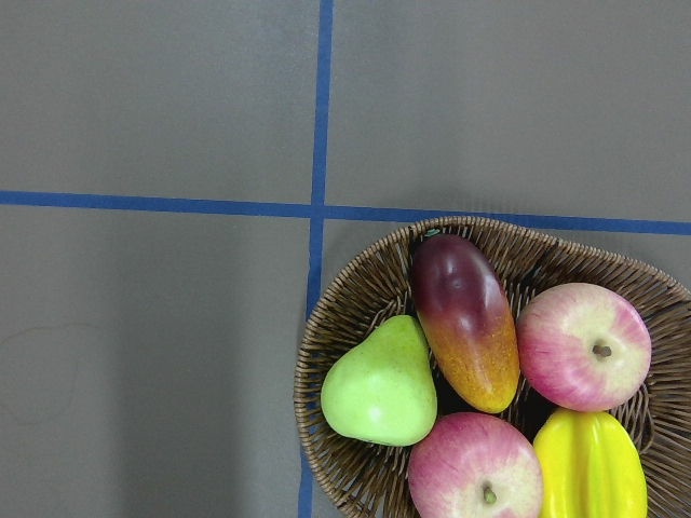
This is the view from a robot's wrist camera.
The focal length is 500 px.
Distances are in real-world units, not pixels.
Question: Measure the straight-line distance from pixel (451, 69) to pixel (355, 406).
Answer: My estimate is 10.4 inches.

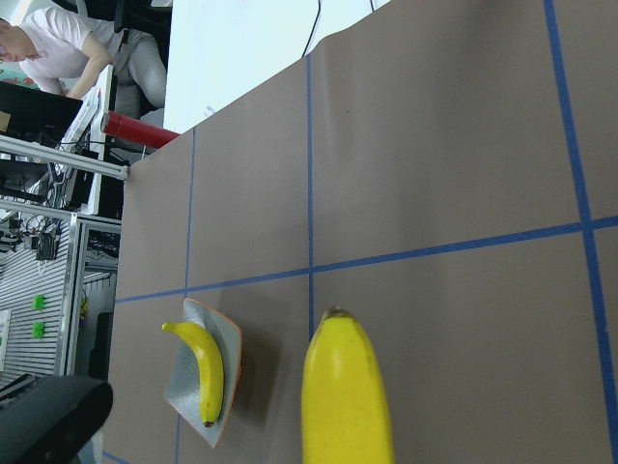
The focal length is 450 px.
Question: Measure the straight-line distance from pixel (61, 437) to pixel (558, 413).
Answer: My estimate is 18.0 inches.

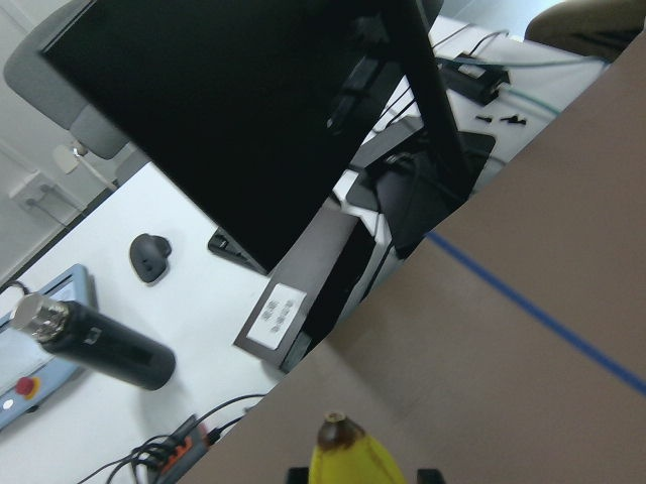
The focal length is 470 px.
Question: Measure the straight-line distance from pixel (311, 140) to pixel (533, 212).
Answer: My estimate is 9.6 inches.

